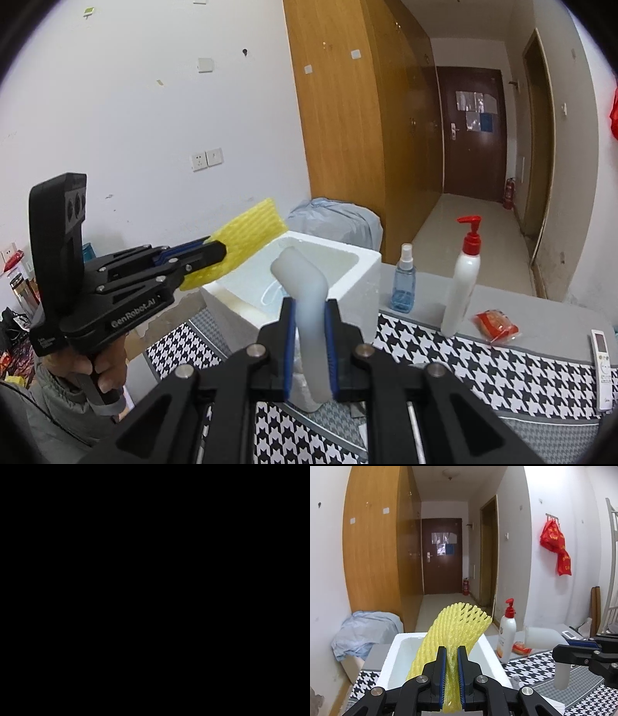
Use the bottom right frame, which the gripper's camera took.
The range from the camera to the cloth-covered bin at pixel (x=366, y=632) is 3.1 feet.
Of the point at (x=457, y=599) and the wooden wardrobe at pixel (x=373, y=541), the one nearer the lens is the wooden wardrobe at pixel (x=373, y=541).
In camera coordinates, the open white foam box at pixel (x=392, y=656) has a depth of 0.7 feet.
The range from the camera to the point at (x=464, y=495) is 10.1 feet.
From where the picture was taken, the point at (x=522, y=625) is about 5.0 feet away.
Measured point to point, the open white foam box at pixel (x=392, y=656) and the wooden wardrobe at pixel (x=373, y=541) are 4.2 feet apart.
Seen from the camera, of the point at (x=369, y=553) and the point at (x=405, y=623) the further one is the point at (x=405, y=623).
From the viewpoint of this photo, the point at (x=436, y=524) is 11.6 feet away.
